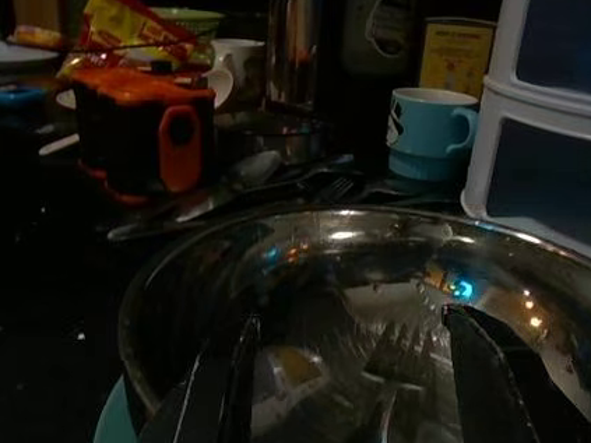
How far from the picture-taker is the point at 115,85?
44.4 centimetres

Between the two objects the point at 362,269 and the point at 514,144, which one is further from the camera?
the point at 514,144

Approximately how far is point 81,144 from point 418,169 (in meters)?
0.315

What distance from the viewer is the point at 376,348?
0.647 feet

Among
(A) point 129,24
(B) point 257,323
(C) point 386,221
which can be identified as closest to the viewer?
(B) point 257,323

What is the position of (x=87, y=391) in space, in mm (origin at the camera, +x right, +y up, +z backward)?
(-90, -73, -243)

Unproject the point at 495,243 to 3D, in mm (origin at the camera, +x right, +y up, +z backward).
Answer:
(79, -9, -223)

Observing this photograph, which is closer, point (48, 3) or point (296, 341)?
point (296, 341)

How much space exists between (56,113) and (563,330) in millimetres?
670

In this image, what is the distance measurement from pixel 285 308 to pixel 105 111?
0.964 feet

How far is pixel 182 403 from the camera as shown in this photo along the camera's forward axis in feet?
0.262

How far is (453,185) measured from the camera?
0.545m

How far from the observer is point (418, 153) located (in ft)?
1.809

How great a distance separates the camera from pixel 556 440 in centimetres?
7.2

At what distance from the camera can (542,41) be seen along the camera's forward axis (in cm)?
38.9

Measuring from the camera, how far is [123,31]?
0.864 metres

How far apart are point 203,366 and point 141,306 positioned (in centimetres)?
8.1

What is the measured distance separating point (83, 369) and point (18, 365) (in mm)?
29

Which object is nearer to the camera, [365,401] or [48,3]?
[365,401]

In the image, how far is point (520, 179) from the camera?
426 mm

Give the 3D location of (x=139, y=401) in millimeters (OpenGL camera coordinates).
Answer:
(-33, -38, -119)

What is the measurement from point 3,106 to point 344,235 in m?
0.627

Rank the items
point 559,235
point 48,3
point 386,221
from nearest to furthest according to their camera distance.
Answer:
point 386,221 → point 559,235 → point 48,3
